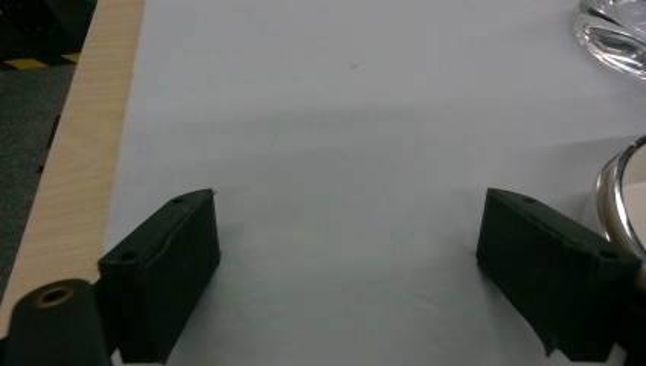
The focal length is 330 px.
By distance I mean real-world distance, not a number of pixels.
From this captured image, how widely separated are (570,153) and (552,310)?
80mm

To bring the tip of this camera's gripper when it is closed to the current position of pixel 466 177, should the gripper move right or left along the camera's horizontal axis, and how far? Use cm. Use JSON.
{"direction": "right", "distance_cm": 3.5}

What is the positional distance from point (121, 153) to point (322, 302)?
0.300 ft

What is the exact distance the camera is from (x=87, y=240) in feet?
0.399

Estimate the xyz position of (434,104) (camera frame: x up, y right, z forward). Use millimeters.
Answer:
(29, 42, 123)

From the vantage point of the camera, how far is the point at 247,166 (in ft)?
0.340

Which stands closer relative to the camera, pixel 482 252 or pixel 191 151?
pixel 482 252

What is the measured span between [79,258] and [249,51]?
0.107m

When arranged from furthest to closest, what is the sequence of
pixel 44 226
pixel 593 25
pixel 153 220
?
pixel 593 25 → pixel 44 226 → pixel 153 220

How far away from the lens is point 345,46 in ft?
0.481

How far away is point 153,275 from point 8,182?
3.356ft

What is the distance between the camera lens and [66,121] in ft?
0.492

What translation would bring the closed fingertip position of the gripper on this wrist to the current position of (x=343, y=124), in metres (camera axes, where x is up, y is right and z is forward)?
(0.028, -0.002, 0.002)

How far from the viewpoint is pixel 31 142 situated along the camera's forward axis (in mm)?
842

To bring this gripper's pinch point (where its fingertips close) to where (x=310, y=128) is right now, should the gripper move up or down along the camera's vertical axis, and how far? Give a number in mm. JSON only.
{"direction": "up", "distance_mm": 26}

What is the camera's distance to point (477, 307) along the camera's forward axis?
3.25 inches

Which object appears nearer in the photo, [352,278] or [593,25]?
[352,278]

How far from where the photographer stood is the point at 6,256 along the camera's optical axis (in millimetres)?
700

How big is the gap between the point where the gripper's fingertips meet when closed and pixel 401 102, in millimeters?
43

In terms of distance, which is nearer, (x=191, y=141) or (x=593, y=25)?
(x=191, y=141)

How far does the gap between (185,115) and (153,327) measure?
7.9 centimetres

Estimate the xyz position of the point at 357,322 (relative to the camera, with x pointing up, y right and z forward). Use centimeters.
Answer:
(-3.4, 0.8, 8.1)

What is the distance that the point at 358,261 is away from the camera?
89mm

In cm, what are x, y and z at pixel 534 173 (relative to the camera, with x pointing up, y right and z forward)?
(0.3, 6.6, 10.3)

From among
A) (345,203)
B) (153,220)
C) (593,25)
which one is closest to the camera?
(153,220)

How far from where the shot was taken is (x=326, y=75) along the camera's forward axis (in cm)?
13.3

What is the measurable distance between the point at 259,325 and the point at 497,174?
0.082m
